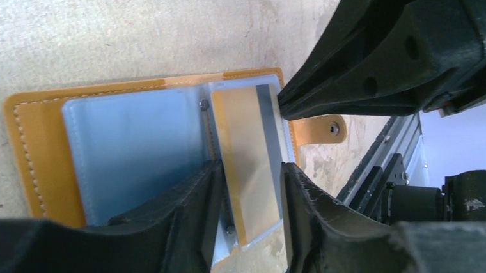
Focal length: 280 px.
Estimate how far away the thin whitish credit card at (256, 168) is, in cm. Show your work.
Real size ≈ 8.7 cm
Edges: (242, 87), (268, 230)
Size in pixels = sqrt((268 - 242)^2 + (230 - 87)^2) = 145 px
Depth = focal length * real size / size in pixels = 280 * 8.7 / 145 = 16.8 cm
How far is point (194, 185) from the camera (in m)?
0.104
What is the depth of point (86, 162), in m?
0.100
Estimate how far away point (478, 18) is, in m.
0.072
